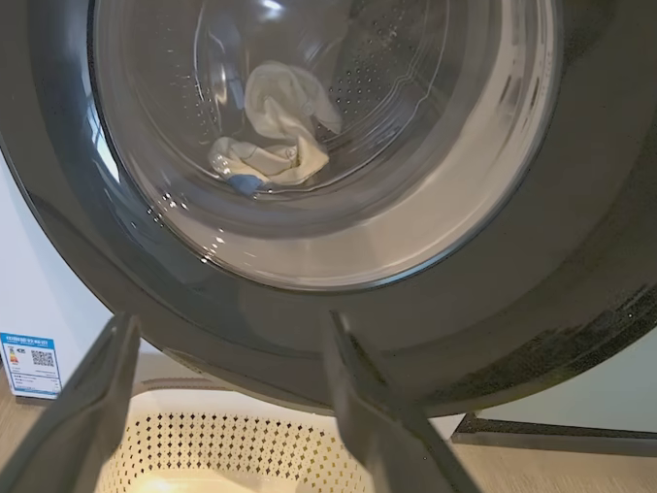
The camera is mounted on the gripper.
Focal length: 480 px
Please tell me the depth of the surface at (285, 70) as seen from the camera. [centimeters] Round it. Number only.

40

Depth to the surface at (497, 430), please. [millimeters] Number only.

705

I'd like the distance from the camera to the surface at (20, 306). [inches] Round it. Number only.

18

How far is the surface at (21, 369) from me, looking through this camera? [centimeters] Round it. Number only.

53

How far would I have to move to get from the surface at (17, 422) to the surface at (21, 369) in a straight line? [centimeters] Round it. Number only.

10

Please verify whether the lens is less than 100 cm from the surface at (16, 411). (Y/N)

Y

